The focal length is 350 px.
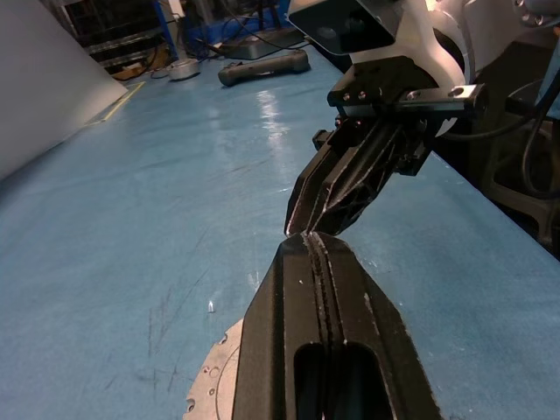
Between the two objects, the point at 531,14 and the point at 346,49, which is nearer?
the point at 346,49

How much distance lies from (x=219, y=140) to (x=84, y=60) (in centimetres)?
58.6

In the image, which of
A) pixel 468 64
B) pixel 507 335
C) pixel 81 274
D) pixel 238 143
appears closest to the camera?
pixel 507 335

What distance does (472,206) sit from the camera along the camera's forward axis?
271 mm

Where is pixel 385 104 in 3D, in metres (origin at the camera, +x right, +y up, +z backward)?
(0.049, 0.050, -0.161)

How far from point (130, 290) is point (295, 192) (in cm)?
18.8

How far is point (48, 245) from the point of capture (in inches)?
14.41

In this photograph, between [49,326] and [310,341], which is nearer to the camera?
[310,341]

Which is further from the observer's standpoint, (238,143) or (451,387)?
(238,143)

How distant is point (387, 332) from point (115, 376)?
21.5cm

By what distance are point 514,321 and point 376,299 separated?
6.55 inches

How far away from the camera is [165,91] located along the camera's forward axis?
0.801 meters

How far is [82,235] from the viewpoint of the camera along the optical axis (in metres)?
0.367

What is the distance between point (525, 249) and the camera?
0.226m

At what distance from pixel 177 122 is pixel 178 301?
1.383 feet

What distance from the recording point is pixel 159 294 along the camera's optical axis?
0.880 feet

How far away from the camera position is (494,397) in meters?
0.162

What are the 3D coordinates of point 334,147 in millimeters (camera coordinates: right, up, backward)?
(29, 34, -182)

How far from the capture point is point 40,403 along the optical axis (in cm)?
21.5

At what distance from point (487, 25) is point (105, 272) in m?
0.343

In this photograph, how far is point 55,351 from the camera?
0.246 m

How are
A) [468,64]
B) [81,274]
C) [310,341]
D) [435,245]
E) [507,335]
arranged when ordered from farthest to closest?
[81,274] > [435,245] > [468,64] > [507,335] > [310,341]

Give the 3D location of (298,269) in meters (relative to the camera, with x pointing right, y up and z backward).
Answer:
(0.004, -0.013, -0.078)
